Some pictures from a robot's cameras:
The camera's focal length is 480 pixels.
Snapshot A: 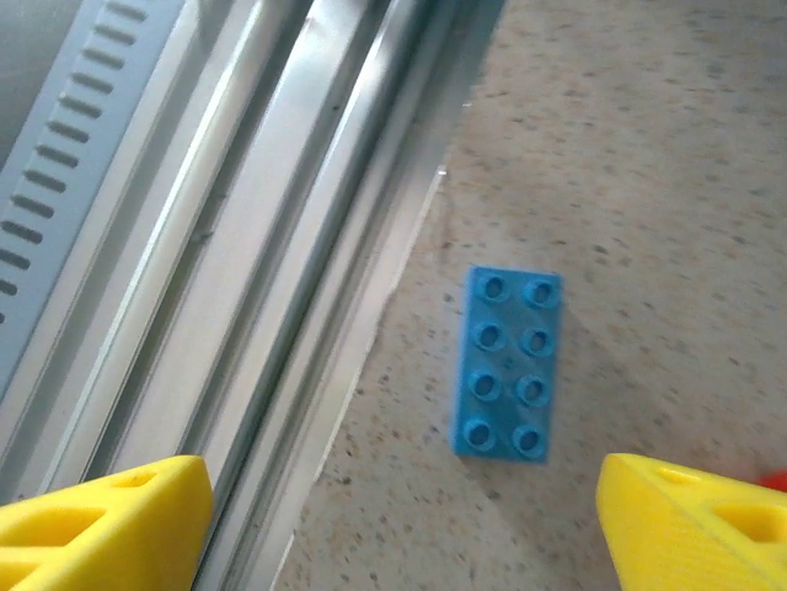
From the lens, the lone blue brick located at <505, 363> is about 6.3 inches away.
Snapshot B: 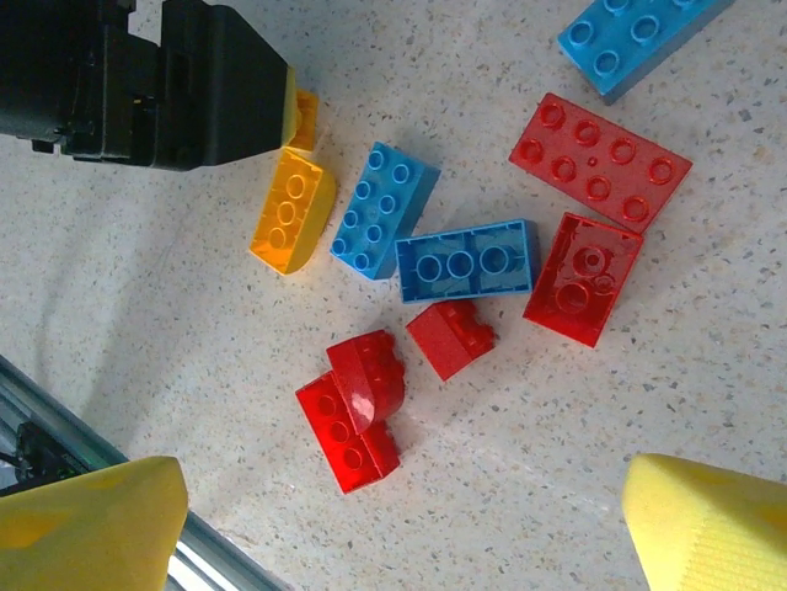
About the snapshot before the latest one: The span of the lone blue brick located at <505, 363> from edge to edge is 1.3 inches.
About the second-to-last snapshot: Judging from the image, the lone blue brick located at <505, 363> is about 2.5 inches long.
